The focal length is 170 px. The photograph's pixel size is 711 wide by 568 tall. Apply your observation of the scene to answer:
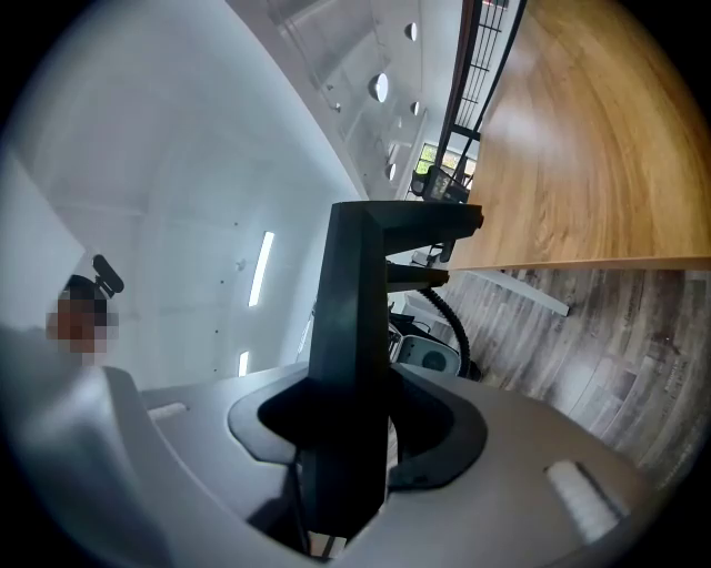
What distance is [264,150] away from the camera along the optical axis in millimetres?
2059

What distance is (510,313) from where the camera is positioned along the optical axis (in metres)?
1.027

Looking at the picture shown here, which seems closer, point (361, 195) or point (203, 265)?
point (203, 265)

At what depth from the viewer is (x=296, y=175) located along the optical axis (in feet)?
9.256

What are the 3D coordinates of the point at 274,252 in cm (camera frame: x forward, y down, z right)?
(306.0, -60.1, -162.8)

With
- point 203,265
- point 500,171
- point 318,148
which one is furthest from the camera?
point 203,265

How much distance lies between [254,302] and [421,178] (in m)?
2.738

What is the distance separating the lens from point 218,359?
279.2 cm

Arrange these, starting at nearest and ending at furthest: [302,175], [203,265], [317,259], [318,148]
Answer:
[318,148], [203,265], [302,175], [317,259]

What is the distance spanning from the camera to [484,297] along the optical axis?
1.488 m

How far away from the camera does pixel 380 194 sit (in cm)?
554.3

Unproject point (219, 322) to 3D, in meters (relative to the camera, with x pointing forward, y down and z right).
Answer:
(2.652, 0.753, -2.668)

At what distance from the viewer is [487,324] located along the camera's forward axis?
128.7 cm

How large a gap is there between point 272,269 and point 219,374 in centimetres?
275.3

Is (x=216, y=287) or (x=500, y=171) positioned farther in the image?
(x=216, y=287)

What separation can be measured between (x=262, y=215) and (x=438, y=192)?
108.85 inches

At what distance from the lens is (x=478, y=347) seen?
1.276 m

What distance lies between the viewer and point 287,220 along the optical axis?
2.995 metres

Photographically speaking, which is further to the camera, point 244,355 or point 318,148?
point 244,355

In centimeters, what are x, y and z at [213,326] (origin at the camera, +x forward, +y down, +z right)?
(257.2, 83.1, -274.9)

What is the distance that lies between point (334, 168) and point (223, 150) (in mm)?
1718

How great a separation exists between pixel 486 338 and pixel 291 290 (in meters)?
3.590

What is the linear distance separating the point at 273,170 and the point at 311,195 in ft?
2.928
